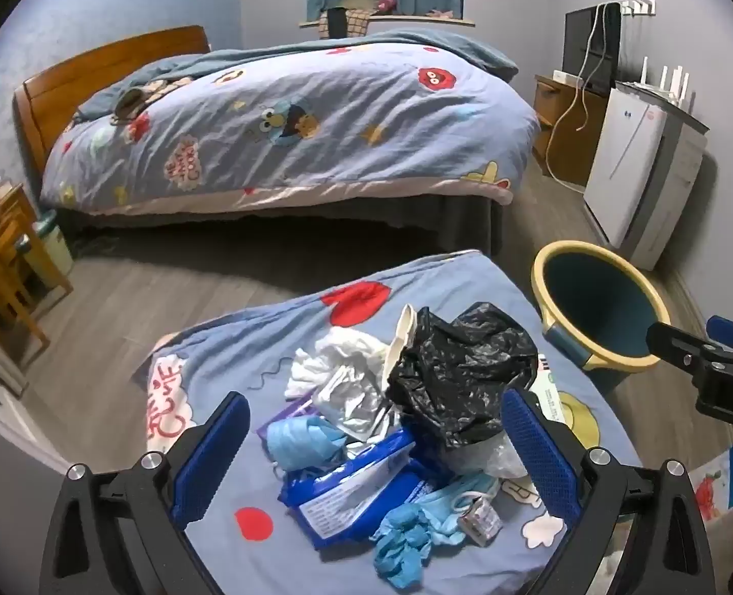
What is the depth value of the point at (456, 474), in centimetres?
23.1 centimetres
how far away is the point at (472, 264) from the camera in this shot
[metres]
0.450 metres
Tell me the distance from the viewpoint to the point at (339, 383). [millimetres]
295 millimetres
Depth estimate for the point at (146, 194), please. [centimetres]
75.9 centimetres
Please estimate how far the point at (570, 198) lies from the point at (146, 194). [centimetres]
163.1 centimetres
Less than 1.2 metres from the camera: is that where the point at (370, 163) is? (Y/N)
Y
